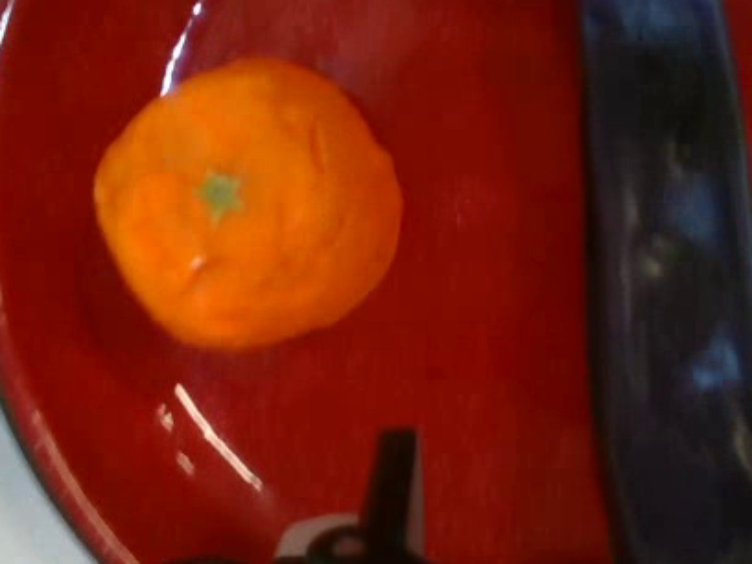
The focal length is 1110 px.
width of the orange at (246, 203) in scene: 6.3 centimeters.
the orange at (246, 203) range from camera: 22.3 centimeters.
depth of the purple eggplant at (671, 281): 23.3 centimeters.
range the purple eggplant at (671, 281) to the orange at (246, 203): 8.9 centimeters.
